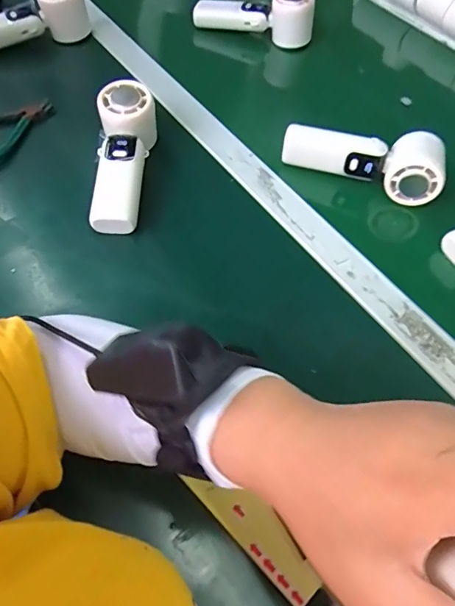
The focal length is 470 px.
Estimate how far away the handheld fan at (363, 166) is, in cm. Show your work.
Edges: (282, 161), (446, 171)
Actual span ≈ 17.5 cm
Apparent span = √((446 − 282)² + (171 − 161)²) = 164 px
Depth = focal length × actual span / apparent span = 470 × 17.5 / 164 = 50.2 cm
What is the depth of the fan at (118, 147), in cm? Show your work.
Edges: (129, 80), (119, 234)
Actual span ≈ 15.7 cm
Apparent span = √((129 − 119)² + (234 − 80)²) = 154 px
Depth = focal length × actual span / apparent span = 470 × 15.7 / 154 = 47.9 cm
